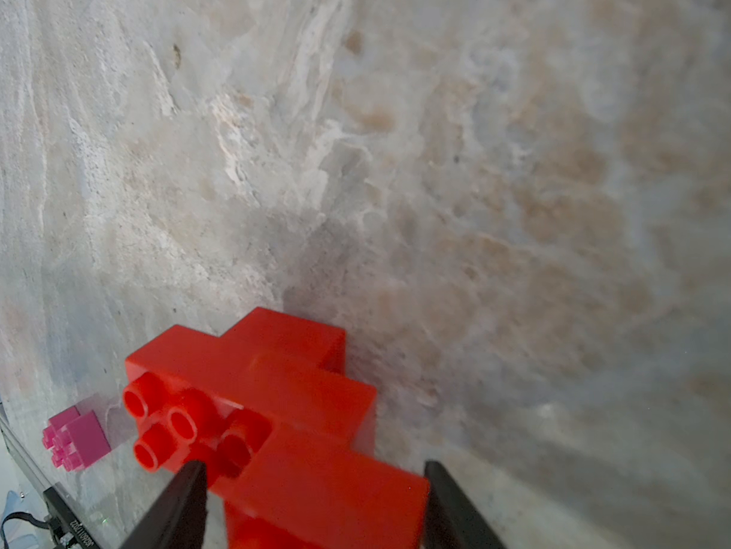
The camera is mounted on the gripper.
1. i need the depth for pixel (478, 153)
[millimetres]
85
2. Please compare pixel (111, 48) and pixel (208, 459) and say which is nearer to the camera.
pixel (208, 459)
3. Along the viewing direction, how far away is pixel (117, 115)? [millimetres]
151
4. Pixel (246, 246) or pixel (354, 157): which one is farther away from the camera?
pixel (246, 246)
5. I want to know how far pixel (352, 102) is from the camera. [millimetres]
96
